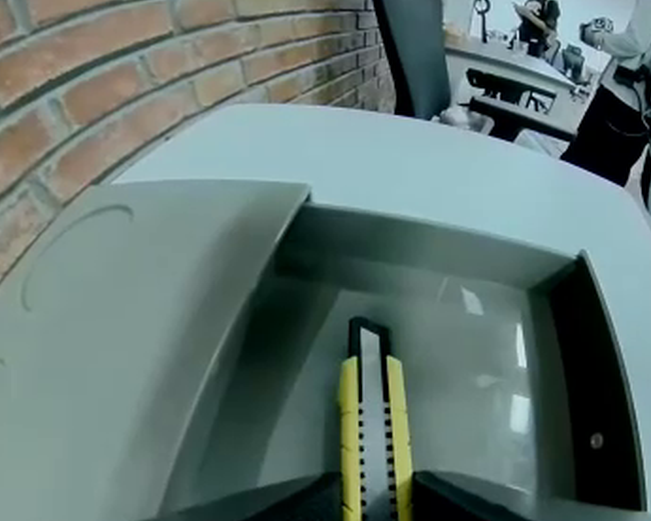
Input: Tell me if the yellow-and-black utility knife located at column 370, row 401 is beyond 5 cm from the camera. Format: JSON
Output: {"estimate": true}
Input: What depth would a depth sensor at the camera report for the point at column 325, row 299 (centimeters)? Format: JSON
Output: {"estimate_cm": 15.4}
Input: Is the point at column 512, row 472 more remote from the camera than the point at column 421, row 106? Format: JSON
Output: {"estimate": false}
Input: From this vantage point, how far off is the point at column 112, row 336 (centimeters)? Format: JSON
Output: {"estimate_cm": 9.5}
Input: How far away from the viewer does the point at column 416, row 148 sit (centimeters)? Format: JSON
Output: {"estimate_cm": 29.2}
Input: How far is the point at column 325, row 299 to the yellow-and-black utility knife located at column 370, row 401 (centimeters)? Format: JSON
Output: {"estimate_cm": 6.5}
Input: How far away does the point at column 595, row 199 sit from the point where this was shot (centimeters)? Format: JSON
Output: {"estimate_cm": 23.5}
Input: The point at column 595, row 199 and the point at column 112, row 336: distance (centimeters)? Format: JSON
Output: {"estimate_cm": 40.5}
